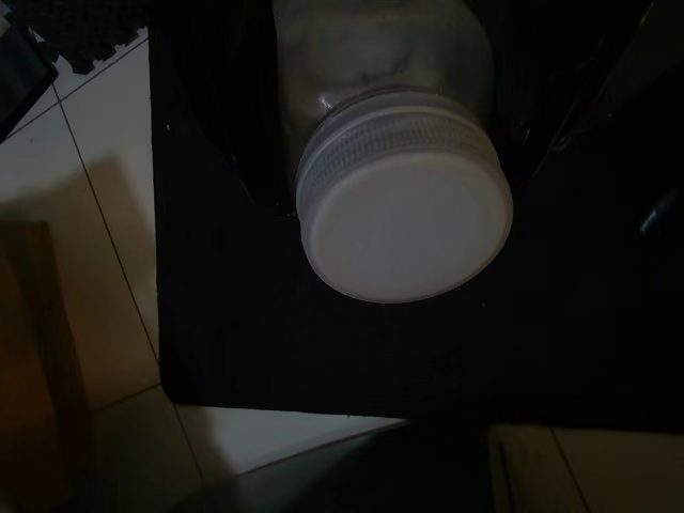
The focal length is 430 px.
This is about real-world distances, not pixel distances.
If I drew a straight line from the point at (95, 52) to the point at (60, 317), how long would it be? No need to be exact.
approx. 52 centimeters
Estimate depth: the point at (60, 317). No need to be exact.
approx. 83 centimeters
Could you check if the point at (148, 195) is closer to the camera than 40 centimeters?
nope
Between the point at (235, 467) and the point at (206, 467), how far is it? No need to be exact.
approx. 6 centimeters
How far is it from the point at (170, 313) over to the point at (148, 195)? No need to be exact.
approx. 23 centimeters
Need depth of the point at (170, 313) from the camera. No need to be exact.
approx. 78 centimeters
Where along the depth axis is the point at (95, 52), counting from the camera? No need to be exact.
approx. 81 centimeters
